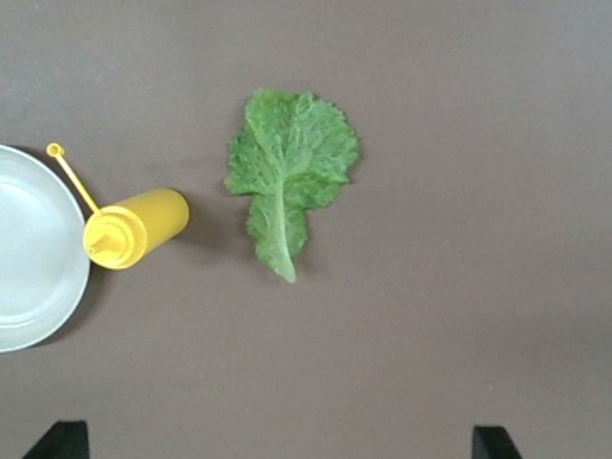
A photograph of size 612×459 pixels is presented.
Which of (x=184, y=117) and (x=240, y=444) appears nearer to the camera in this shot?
(x=184, y=117)

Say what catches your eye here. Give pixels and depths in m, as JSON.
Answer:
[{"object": "lettuce leaf", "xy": [290, 171], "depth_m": 0.589}]

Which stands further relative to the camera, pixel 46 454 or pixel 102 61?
pixel 102 61

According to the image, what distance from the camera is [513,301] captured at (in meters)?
0.615

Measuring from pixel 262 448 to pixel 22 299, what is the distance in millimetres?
274

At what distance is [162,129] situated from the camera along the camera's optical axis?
0.613 meters

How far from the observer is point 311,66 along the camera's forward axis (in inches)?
23.43

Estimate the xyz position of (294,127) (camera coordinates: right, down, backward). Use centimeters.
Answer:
(-1.0, -9.3, -58.9)

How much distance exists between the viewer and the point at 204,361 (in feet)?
2.116

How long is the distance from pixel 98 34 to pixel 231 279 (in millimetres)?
260

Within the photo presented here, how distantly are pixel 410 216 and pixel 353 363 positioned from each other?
0.153m

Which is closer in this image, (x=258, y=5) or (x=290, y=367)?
(x=258, y=5)

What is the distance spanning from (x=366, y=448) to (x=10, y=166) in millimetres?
434

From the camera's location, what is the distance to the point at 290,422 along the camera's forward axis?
0.648 metres

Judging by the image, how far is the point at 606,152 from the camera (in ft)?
1.930

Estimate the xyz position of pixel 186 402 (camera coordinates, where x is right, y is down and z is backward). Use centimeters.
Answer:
(-11.7, 17.0, -65.3)

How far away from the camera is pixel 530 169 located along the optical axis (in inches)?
23.44

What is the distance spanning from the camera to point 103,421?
26.05 inches
